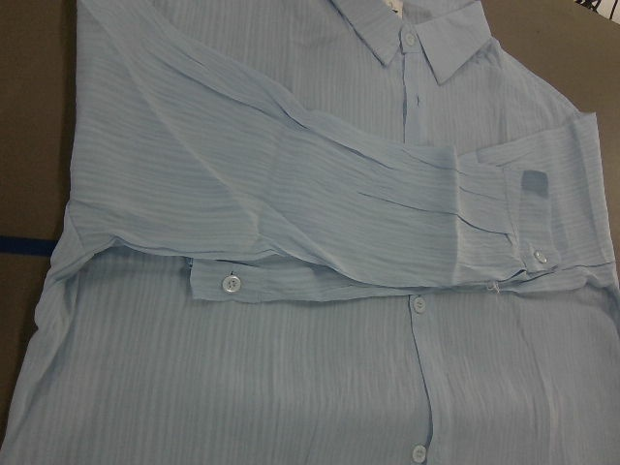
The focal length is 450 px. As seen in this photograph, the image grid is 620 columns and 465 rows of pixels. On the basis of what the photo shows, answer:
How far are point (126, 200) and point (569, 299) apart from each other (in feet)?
1.368

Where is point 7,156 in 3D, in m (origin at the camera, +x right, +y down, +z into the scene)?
(-0.180, -0.047, 0.267)

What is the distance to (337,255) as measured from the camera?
344 mm

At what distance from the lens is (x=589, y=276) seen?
1.494 feet

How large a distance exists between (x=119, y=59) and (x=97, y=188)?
0.315 feet

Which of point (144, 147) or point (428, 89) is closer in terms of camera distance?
point (144, 147)

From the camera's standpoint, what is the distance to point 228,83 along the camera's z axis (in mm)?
343

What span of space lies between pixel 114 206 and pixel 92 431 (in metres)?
0.132

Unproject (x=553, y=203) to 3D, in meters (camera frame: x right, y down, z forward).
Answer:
(0.256, -0.033, 0.473)

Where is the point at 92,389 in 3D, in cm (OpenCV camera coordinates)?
(-12.3, 8.8, 25.4)

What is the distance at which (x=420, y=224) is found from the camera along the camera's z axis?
0.388 meters

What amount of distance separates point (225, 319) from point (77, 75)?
0.616 ft

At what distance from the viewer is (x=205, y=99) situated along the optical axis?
13.09 inches

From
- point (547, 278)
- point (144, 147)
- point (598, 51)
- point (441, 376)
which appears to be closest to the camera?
point (144, 147)

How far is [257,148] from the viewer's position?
0.340 meters

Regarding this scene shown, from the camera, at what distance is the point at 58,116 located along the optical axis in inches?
11.22

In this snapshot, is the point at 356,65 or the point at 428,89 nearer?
the point at 356,65

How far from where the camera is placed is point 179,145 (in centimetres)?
31.5

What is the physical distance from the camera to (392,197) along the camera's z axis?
0.384m

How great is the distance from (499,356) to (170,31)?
0.375 m

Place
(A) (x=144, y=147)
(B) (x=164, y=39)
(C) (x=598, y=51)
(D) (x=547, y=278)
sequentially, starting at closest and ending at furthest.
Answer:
(A) (x=144, y=147), (B) (x=164, y=39), (D) (x=547, y=278), (C) (x=598, y=51)

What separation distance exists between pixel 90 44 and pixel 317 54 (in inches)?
7.00

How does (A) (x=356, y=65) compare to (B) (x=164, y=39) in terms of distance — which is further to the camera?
(A) (x=356, y=65)
